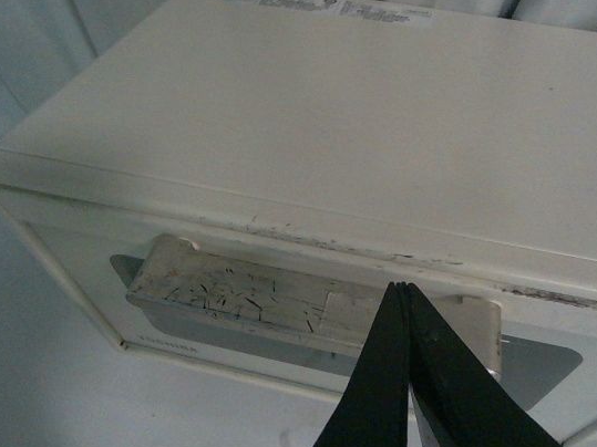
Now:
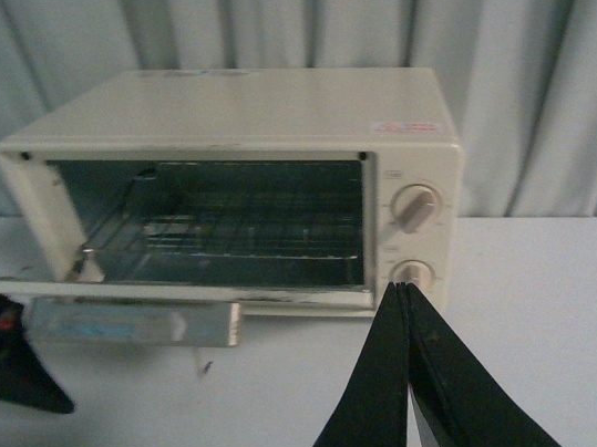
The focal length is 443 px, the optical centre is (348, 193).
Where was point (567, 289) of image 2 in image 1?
out of view
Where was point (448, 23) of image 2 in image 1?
out of view
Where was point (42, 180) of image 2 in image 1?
[54, 227]
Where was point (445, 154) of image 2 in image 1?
out of view
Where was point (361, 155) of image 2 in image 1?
out of view
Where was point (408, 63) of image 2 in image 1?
out of view
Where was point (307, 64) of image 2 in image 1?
[504, 13]
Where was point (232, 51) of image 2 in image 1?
out of view
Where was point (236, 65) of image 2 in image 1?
out of view
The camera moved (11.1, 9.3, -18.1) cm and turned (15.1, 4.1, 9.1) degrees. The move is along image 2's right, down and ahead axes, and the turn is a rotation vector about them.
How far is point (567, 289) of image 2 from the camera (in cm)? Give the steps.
Match in image 1: out of view, so can't triangulate
Estimated depth ≈ 47.9 cm
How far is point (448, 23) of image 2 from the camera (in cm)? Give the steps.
Match in image 1: out of view, so can't triangulate
Estimated depth ≈ 45.0 cm
